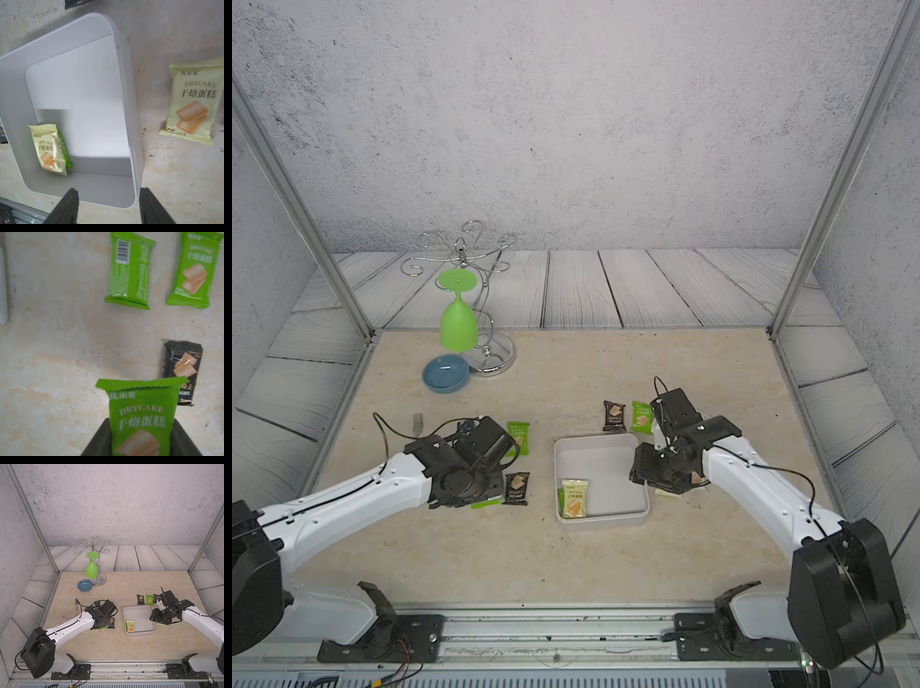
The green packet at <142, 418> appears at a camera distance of 6.4 cm.
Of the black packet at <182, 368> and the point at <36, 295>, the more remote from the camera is the point at <36, 295>.
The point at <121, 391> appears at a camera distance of 6.7 cm.
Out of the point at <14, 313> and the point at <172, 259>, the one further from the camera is the point at <14, 313>.
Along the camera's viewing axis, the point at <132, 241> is 14.6 cm out.
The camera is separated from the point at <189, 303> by 14.4 cm.
